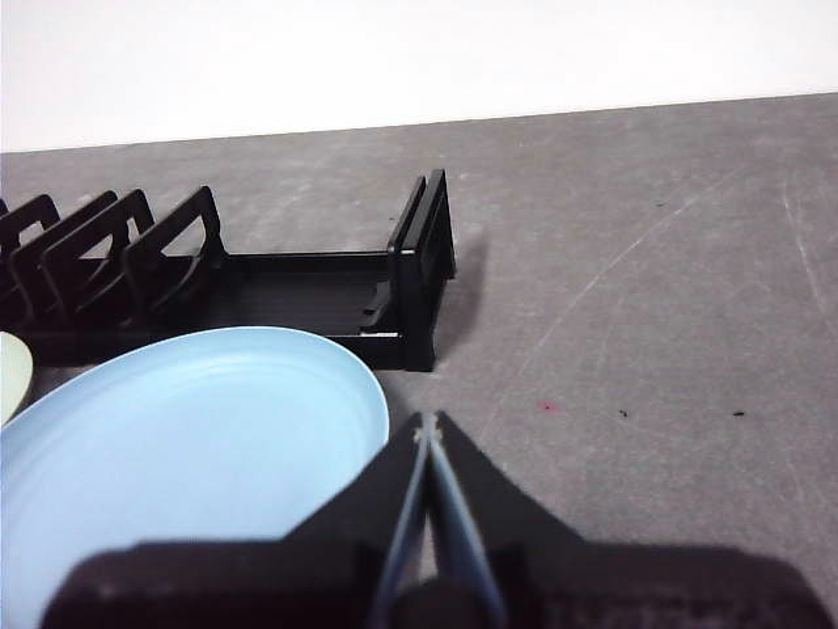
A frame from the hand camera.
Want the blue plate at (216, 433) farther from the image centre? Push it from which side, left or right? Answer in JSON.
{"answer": "right"}
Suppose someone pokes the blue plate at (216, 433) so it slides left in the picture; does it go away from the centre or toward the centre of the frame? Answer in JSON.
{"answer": "away from the centre"}
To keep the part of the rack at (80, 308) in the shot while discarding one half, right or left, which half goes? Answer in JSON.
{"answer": "right"}
